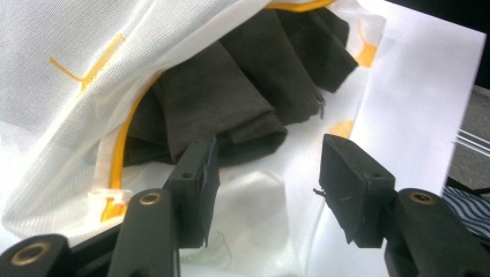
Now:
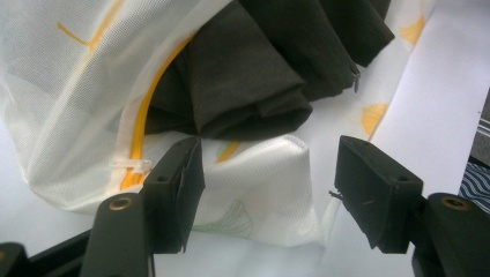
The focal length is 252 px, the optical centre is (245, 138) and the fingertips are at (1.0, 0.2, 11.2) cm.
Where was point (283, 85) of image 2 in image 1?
[253, 113]
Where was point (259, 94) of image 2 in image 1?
[230, 122]
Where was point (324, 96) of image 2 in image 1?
[292, 122]
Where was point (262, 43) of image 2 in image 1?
[234, 72]
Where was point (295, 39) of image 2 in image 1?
[265, 69]
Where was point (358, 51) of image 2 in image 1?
[327, 78]
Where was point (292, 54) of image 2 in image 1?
[263, 82]
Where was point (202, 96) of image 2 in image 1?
[175, 126]
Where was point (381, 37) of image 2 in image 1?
[347, 64]
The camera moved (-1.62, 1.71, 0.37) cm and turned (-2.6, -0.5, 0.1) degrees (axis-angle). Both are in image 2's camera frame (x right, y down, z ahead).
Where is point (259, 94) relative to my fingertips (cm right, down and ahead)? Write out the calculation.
Same point in image 1: (230, 122)
Lens distortion: small
Corrected for the turn = (230, 122) rotated by (2.6, 0.5, -0.1) degrees = (232, 111)
Shift in x = 232 − 259 = -27 px
Pixels from centre = 232 − 245 = -13 px
Depth = (focal length × move right − pixels from centre × move ahead) / shift = (252 × (-1.62) − (-13) × 0.37) / (-27) = (-408.24 − (-4.81)) / (-27) = -403.43 / (-27) = 14.9 cm
Right of the camera = (x − centre x) × depth / focal length = (259 − 245) × 14.9 / 252 = 0.8 cm
Down from the camera = (y − centre y) × depth / focal length = (94 − 138) × 14.9 / 252 = -2.6 cm
From the fingertips = (right, down, depth) − fingertips = (0.8, -2.6, 14.9) − (1.0, 0.2, 11.2) = (-0.2, -2.8, 3.7) cm
Is that point where the fingertips would close? no
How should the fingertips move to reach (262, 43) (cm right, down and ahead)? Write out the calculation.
Same point in image 1: (234, 72)
Lens distortion: small
Corrected for the turn = (234, 72) rotated by (2.6, 0.5, -0.1) degrees = (236, 60)
Shift in x = 236 − 262 = -26 px
Pixels from centre = 236 − 245 = -9 px
Depth = (focal length × move right − pixels from centre × move ahead) / shift = (252 × (-1.62) − (-9) × 0.37) / (-26) = (-408.24 − (-3.33)) / (-26) = -404.91 / (-26) = 15.6 cm
Right of the camera = (x − centre x) × depth / focal length = (262 − 245) × 15.6 / 252 = 1.1 cm
Down from the camera = (y − centre y) × depth / focal length = (43 − 138) × 15.6 / 252 = -5.9 cm
From the fingertips = (right, down, depth) − fingertips = (1.1, -5.9, 15.6) − (1.0, 0.2, 11.2) = (0.1, -6.1, 4.4) cm
Is that point where the fingertips would close? no
